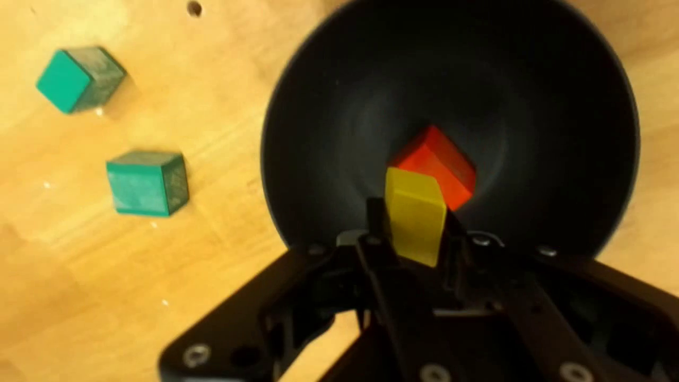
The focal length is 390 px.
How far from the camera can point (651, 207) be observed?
0.776 feet

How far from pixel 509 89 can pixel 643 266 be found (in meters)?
0.150

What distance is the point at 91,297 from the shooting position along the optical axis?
0.344 m

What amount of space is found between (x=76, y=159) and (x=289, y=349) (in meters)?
0.273

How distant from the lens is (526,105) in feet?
0.706

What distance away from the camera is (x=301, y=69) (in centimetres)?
18.3

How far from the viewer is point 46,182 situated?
30.4cm

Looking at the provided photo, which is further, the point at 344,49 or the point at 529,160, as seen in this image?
the point at 529,160

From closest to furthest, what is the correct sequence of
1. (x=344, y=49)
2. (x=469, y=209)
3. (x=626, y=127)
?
(x=626, y=127), (x=344, y=49), (x=469, y=209)

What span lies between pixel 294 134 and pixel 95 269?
240 millimetres

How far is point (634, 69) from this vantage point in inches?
8.29

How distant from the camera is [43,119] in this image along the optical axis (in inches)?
11.12

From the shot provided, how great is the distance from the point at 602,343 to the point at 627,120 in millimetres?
105

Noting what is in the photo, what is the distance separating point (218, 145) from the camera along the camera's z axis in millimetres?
268

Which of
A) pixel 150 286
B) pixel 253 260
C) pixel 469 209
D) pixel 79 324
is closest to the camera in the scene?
pixel 469 209

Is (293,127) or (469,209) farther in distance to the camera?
(469,209)

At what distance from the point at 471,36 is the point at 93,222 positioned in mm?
306

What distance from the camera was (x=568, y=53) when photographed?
6.73 inches

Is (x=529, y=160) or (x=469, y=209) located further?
(x=469, y=209)

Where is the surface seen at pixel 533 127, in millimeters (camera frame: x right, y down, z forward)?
(108, -37, 217)

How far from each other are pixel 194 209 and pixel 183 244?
0.035 meters

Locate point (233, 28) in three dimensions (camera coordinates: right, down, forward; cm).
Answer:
(-6.5, -10.0, 23.7)

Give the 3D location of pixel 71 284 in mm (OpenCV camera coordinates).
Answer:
(-237, 80, 342)
